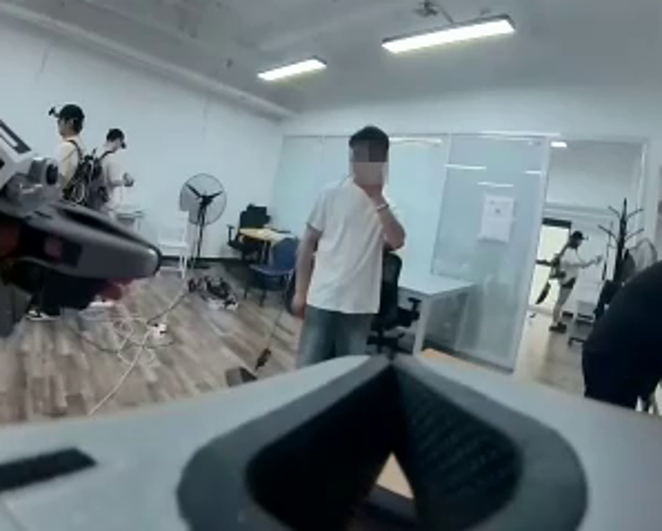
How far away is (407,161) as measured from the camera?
380.5cm

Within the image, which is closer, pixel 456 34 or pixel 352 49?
pixel 456 34

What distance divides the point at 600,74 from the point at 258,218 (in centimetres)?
534.0

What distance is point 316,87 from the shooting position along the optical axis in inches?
197.72

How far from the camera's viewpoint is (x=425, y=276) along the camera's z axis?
3.419 metres

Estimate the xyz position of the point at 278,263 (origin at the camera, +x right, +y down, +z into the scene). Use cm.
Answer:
(-66.6, -2.2, 436.9)

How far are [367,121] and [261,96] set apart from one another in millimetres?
1988

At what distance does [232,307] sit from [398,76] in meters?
3.571

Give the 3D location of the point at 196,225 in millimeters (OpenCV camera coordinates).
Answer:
(-2103, -571, 5202)

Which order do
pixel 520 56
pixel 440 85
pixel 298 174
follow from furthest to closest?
pixel 298 174 → pixel 440 85 → pixel 520 56

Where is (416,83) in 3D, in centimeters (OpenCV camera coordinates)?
(103.1, -229.8, 371.1)

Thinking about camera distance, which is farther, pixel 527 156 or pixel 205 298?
pixel 205 298

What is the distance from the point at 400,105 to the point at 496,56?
1.366 metres

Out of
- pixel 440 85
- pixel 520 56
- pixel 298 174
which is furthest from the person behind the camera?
pixel 298 174

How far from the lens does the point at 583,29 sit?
2.237 metres

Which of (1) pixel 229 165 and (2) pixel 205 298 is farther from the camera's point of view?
(1) pixel 229 165

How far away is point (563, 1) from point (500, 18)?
111.3cm

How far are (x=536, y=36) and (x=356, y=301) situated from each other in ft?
11.318

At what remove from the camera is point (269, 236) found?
15.265 feet

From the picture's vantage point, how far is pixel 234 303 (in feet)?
12.845

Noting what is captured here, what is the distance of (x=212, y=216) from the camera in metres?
5.249

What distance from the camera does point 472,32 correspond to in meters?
1.993

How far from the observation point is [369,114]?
4244mm
